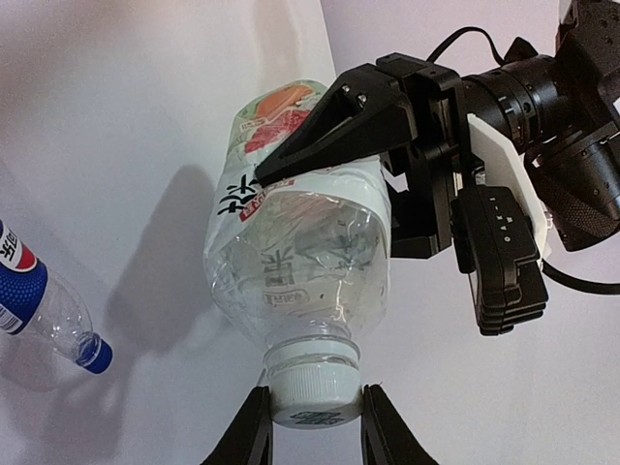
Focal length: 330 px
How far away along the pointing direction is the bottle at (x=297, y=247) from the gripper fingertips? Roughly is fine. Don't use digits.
four centimetres
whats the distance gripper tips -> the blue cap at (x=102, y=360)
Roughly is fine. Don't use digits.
twenty-two centimetres
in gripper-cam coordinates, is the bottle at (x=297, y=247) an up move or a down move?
up
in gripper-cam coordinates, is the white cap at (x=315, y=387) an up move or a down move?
up
